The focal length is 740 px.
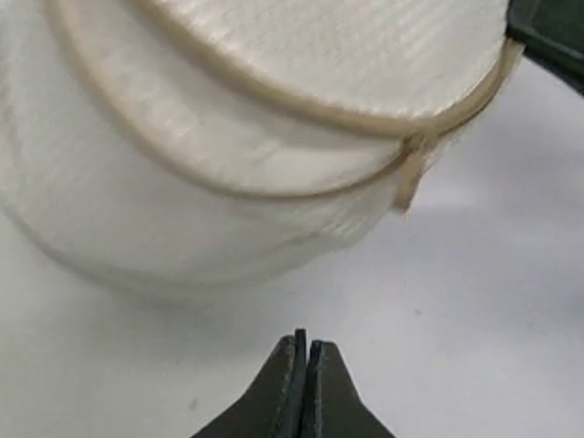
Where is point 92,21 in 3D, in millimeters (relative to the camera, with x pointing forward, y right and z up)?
(183, -47, 47)

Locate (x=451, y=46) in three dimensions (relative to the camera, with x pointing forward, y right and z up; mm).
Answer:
(220, 48, 51)

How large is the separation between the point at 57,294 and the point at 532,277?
0.307 metres

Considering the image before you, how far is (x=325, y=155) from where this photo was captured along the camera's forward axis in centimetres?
19.7

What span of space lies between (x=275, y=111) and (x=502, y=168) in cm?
33.8

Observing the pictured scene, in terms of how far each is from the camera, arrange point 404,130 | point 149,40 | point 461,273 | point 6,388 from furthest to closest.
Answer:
point 461,273, point 6,388, point 404,130, point 149,40

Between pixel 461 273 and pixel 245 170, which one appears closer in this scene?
pixel 245 170

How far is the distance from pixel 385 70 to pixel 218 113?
4.8cm

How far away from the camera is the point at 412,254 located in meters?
0.411

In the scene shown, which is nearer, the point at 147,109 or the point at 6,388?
the point at 147,109

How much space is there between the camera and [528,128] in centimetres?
52.5

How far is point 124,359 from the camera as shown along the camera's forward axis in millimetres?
295

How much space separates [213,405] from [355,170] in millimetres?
149

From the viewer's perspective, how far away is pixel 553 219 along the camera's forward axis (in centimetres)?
50.7

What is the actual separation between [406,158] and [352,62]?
0.106 ft

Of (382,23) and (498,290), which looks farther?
(498,290)

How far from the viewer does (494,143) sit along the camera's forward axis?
19.40 inches

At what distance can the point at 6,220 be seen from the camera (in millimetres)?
286

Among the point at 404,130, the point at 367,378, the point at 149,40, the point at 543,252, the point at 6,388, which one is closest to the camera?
the point at 149,40

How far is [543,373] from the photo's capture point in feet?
1.466

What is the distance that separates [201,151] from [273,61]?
30mm

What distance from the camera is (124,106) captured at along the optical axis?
0.617ft

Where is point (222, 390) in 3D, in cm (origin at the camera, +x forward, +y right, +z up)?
(31.5, -3.0, -7.4)
